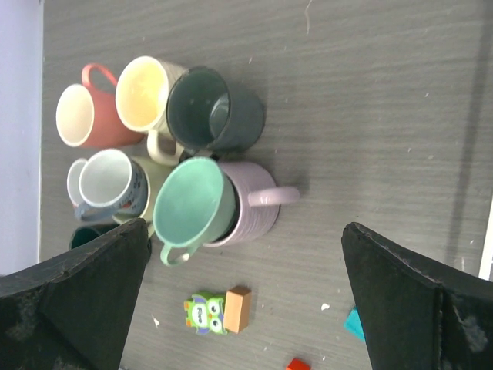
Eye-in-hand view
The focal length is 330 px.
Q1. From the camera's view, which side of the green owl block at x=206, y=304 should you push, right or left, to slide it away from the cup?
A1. left

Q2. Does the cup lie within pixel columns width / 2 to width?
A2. no

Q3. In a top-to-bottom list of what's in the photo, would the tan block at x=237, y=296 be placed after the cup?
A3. yes

